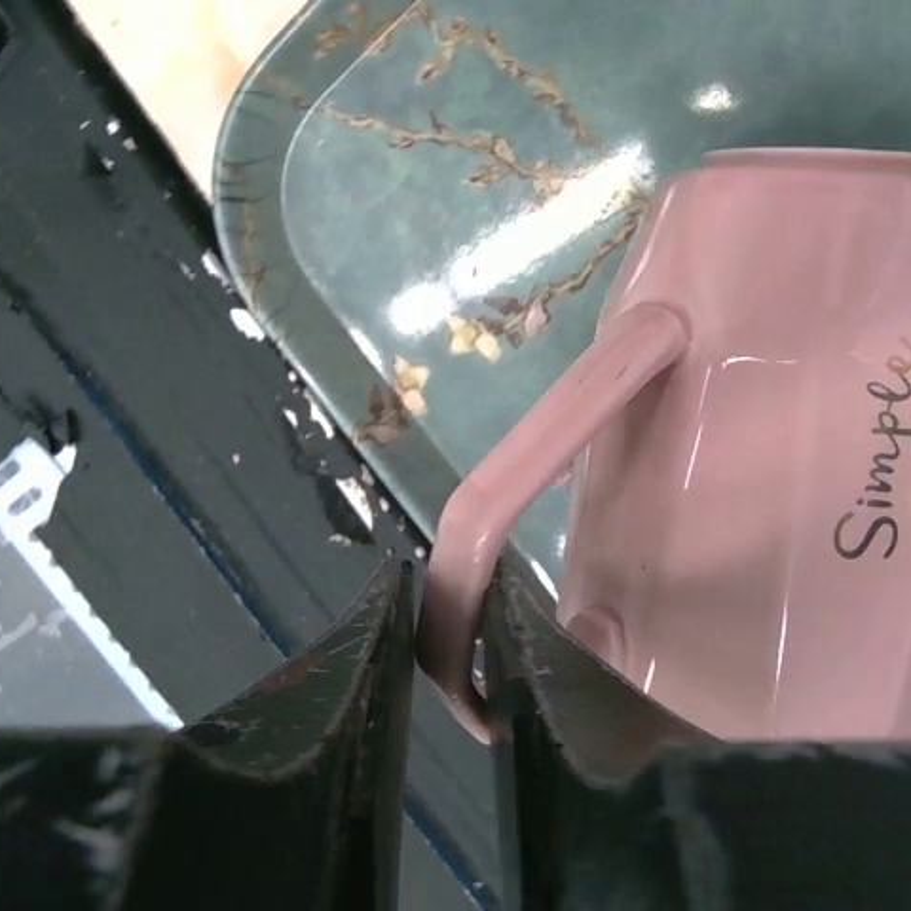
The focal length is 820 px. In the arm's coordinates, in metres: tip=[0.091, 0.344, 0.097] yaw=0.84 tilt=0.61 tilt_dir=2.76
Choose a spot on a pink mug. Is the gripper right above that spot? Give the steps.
Pink mug: pixel (788, 399)
Spot straight below the gripper: (451, 574)
Error right in the image ≈ 0.054 m
Error up in the image ≈ 0.036 m
Image right, in the arm's axes = (cos(yaw), sin(yaw)) = (cos(0.84), sin(0.84)) = (0.667, 0.745)
Image up, in the arm's axes = (-sin(yaw), cos(yaw)) = (-0.745, 0.667)
Move = error right × image right + error up × image up = 0.054 × (0.667, 0.745) + 0.036 × (-0.745, 0.667) = (0.009, 0.064) m
New position = tip + move = (0.091, 0.344) + (0.009, 0.064) = (0.100, 0.408) m
Length of the move = √(0.009² + 0.064²) = 0.065 m
Lined up (within 0.02 m)? 0.065 ≥ 0.02, so no
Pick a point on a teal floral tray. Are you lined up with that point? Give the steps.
Teal floral tray: pixel (458, 131)
Spot straight below the gripper: (451, 574)
Error right in the image ≈ -0.018 m
Error up in the image ≈ 0.082 m
Image right, in the arm's axes = (cos(yaw), sin(yaw)) = (cos(0.84), sin(0.84)) = (0.667, 0.745)
Image up, in the arm's axes = (-sin(yaw), cos(yaw)) = (-0.745, 0.667)
Move = error right × image right + error up × image up = -0.018 × (0.667, 0.745) + 0.082 × (-0.745, 0.667) = (-0.073, 0.041) m
New position = tip + move = (0.091, 0.344) + (-0.073, 0.041) = (0.018, 0.385) m
Length of the move = √((-0.073)² + 0.041²) = 0.084 m
Lined up (within 0.02 m)? 0.084 ≥ 0.02, so no
